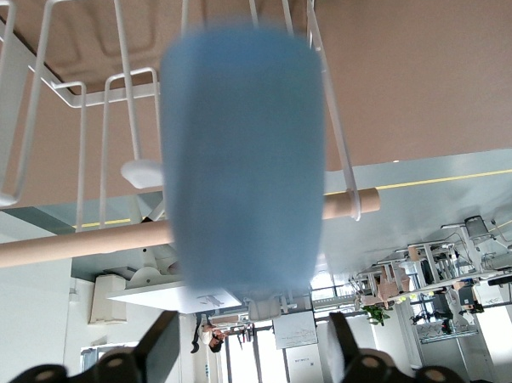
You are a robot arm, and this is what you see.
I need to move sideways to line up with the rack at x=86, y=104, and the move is 16.1 centimeters left.
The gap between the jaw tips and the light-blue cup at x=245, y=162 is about 8.9 centimeters.
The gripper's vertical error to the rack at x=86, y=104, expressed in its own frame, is 13.7 centimeters up.
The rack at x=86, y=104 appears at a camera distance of 29.6 centimeters.
